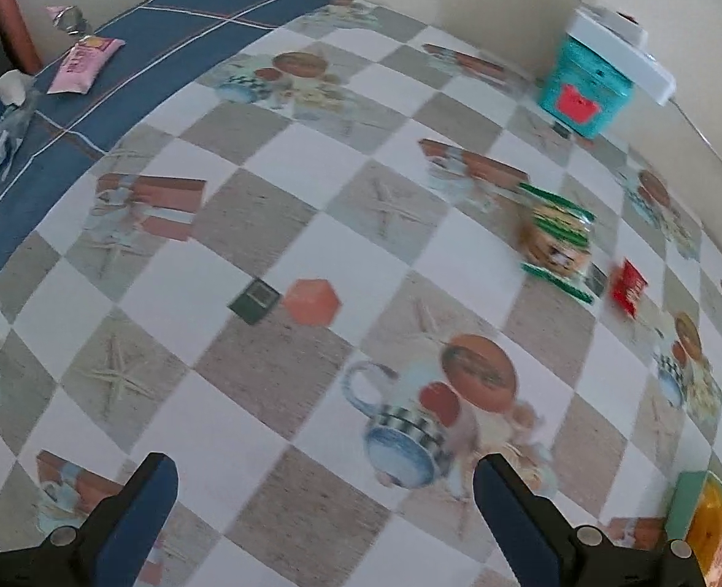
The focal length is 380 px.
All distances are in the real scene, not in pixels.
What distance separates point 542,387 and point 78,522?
28.9 centimetres

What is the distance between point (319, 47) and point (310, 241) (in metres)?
0.236

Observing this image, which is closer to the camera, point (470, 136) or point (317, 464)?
point (317, 464)

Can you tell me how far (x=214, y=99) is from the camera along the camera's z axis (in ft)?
0.887

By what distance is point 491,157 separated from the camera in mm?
281

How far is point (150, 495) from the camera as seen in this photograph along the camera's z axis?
7.6 centimetres

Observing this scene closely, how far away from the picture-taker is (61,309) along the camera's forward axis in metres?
0.185

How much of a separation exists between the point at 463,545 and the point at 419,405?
8.4cm

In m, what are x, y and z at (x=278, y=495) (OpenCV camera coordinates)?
(-0.040, 0.101, 0.166)

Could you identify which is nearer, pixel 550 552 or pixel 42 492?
pixel 550 552

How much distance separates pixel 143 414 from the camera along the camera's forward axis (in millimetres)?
170

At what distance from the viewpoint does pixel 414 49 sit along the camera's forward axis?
339mm

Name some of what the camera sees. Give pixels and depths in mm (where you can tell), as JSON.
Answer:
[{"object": "green-striped clear plastic biscuit packet", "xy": [558, 235]}, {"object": "checkered printed tablecloth", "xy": [300, 226], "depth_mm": 228}]

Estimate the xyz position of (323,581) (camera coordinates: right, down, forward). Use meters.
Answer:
(-0.016, 0.145, 0.150)

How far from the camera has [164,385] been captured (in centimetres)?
17.9

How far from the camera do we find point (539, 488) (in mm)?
185

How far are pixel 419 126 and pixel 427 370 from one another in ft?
0.637

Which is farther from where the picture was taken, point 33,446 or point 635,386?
point 635,386
